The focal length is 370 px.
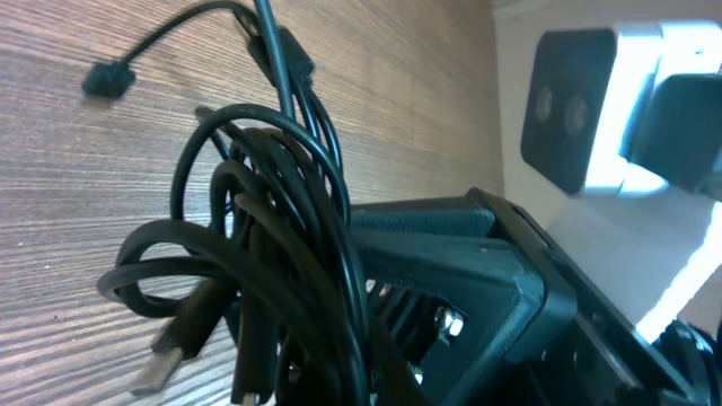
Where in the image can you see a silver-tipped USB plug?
(164, 360)

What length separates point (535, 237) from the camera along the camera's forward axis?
11.7 centimetres

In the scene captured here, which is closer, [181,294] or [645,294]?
[645,294]

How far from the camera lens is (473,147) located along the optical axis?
2.296 feet

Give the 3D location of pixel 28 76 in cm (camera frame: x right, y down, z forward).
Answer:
(-15.8, -6.1, 17.2)

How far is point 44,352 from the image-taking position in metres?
0.173

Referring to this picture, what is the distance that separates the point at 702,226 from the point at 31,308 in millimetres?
253

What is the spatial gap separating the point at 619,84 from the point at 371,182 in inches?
13.14

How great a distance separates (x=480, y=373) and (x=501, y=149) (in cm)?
84.9

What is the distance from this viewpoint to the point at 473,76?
716 millimetres

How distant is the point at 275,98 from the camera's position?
29.8 cm

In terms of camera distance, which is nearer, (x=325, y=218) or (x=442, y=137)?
(x=325, y=218)

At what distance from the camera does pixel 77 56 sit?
188 millimetres

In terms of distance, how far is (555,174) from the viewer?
93mm

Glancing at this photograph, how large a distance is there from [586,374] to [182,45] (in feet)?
0.877

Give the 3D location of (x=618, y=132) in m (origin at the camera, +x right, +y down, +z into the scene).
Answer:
(0.057, -0.016, 0.081)

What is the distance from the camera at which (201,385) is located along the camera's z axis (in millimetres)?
235
